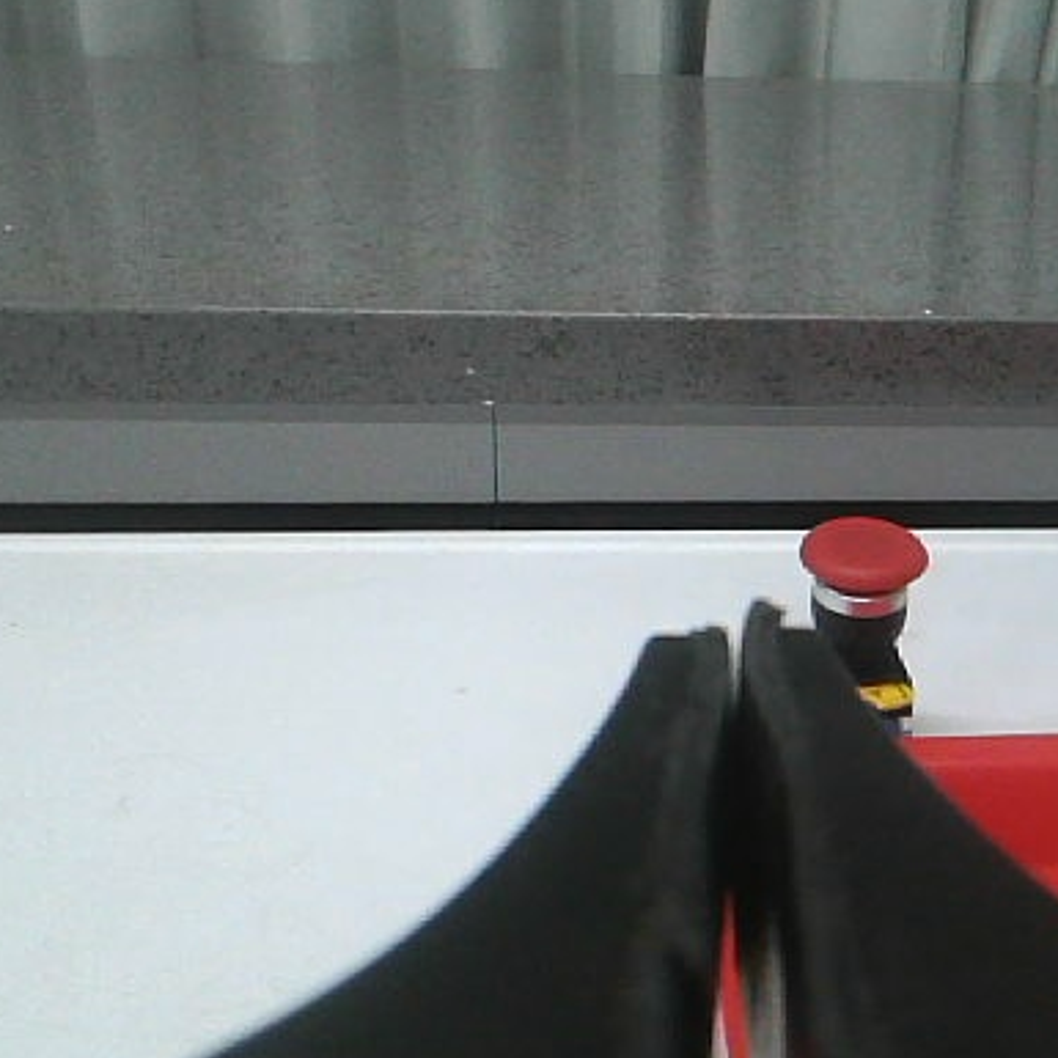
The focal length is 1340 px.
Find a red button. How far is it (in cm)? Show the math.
Pixel: (867, 556)
Edges: (801, 556), (927, 556)
Size in pixels = 927 - 801 = 126 px
Real size ~ 3.8 cm
Depth = focal length * real size / size in pixels = 1340 * 3.8 / 126 = 40.4 cm
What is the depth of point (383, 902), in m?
0.368
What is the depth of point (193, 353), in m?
0.531
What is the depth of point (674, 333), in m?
0.538
